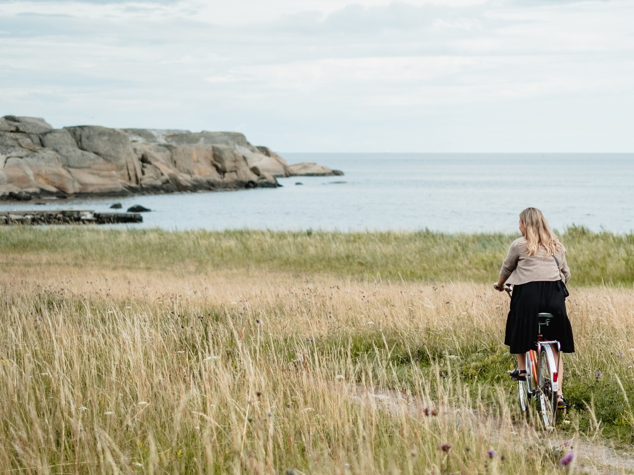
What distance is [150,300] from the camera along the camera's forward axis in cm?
999

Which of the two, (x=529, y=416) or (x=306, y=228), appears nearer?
(x=529, y=416)

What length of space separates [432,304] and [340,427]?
5.45 meters

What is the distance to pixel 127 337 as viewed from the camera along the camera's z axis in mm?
5841

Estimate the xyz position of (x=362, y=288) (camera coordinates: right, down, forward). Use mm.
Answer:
(899, 1002, 12153)

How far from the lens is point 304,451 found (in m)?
3.89

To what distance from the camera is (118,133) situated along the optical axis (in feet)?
241

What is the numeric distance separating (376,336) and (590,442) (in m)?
3.48

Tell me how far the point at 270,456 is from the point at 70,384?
2.27 metres

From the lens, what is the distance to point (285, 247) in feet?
72.0

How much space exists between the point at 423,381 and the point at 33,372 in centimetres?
348

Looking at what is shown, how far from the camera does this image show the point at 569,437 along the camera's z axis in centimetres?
475

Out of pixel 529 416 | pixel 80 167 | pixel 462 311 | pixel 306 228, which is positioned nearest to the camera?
pixel 529 416

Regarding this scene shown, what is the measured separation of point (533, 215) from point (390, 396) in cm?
189

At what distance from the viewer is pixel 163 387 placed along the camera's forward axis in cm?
490

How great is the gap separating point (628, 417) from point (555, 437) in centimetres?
83

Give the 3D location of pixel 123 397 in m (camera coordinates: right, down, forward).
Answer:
(-1.48, 1.23, 4.78)

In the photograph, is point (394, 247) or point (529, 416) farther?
point (394, 247)

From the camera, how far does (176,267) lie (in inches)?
746

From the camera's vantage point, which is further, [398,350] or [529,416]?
[398,350]

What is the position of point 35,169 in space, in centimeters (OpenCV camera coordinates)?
(-2924, -705, 6478)

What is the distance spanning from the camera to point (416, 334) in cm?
738

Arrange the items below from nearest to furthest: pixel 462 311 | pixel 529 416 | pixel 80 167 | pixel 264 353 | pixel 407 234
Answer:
pixel 529 416 → pixel 264 353 → pixel 462 311 → pixel 407 234 → pixel 80 167
